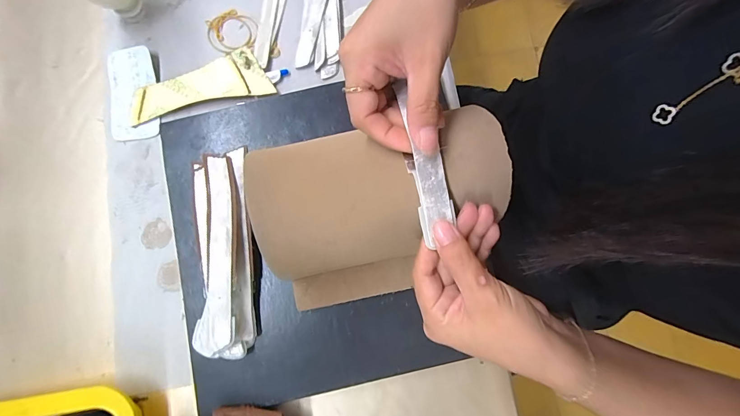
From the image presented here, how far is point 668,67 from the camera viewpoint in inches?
7.11

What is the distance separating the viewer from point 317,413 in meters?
0.357

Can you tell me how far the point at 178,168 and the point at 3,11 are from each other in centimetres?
29.8

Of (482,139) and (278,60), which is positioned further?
(278,60)

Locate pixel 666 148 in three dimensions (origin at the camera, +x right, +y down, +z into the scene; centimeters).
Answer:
(15.2, -3.0, 18.5)

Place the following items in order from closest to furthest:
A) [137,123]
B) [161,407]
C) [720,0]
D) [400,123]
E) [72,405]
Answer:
[720,0] < [400,123] < [72,405] < [161,407] < [137,123]

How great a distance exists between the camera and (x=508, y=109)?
45.0 centimetres

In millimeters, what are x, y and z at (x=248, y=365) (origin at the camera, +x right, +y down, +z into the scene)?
(-113, 147, 337)

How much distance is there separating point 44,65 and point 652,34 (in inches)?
22.37

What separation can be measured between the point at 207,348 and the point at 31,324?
0.204 metres

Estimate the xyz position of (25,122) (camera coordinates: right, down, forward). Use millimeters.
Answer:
(-384, -95, 403)

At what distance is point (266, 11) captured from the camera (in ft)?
1.395

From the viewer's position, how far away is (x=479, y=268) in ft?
0.747

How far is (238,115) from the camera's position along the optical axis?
0.382 m

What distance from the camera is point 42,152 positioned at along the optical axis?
0.398 metres

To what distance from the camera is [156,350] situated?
0.363 metres

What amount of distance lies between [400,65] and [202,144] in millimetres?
248

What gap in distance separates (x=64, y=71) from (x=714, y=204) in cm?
58.1

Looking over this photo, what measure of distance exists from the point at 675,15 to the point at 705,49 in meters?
0.021

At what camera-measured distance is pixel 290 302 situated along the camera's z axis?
35.4 cm

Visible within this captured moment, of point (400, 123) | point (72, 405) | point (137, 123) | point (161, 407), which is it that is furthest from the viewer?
point (137, 123)

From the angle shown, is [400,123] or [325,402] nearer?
[400,123]
